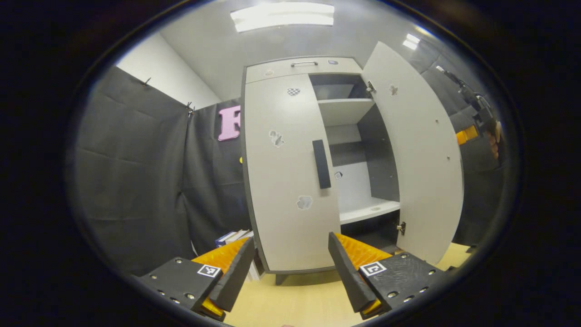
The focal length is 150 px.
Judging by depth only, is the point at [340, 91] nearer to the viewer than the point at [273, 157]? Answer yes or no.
no
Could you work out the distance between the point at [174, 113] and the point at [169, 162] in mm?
about 508 mm
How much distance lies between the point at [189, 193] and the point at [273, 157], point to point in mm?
about 951 mm
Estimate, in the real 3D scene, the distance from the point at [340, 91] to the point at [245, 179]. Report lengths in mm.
about 652 mm
